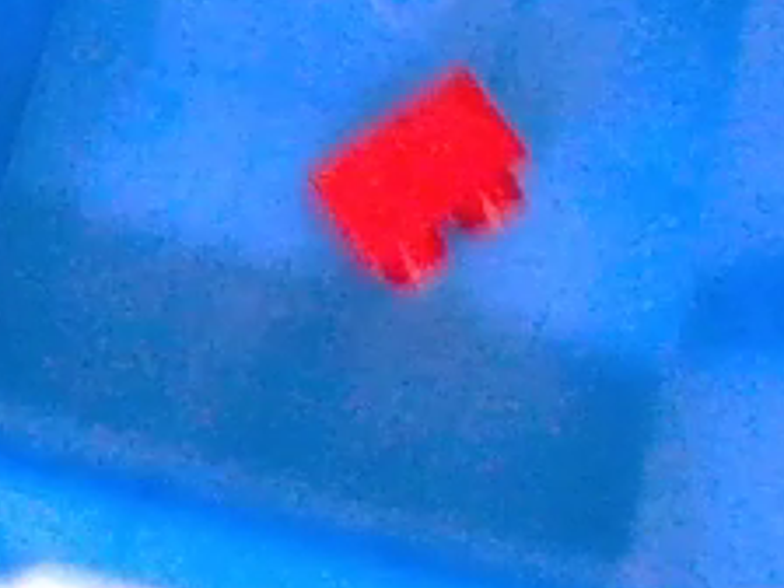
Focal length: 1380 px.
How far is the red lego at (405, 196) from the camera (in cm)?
22.2
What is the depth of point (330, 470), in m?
0.242
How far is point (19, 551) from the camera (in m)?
0.188
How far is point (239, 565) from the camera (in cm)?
18.8
